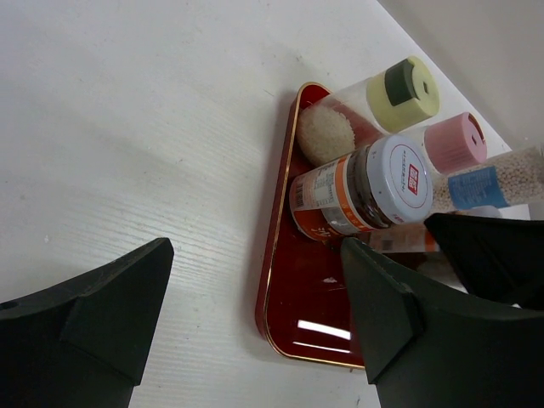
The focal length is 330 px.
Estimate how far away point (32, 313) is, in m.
0.064
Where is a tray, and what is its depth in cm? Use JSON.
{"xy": [303, 312], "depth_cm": 26.5}
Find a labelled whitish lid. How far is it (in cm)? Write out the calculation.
Location: (397, 170)
Edges: (389, 136), (410, 221)
Size in pixels = √((410 − 389)² + (221 − 136)²) = 88 px
Actual size ≈ 5.8 cm
Depth = focal length × actual size / size in pixels = 330 × 5.8 / 88 = 21.8 cm
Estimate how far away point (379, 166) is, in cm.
20.9
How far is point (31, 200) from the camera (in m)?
0.173
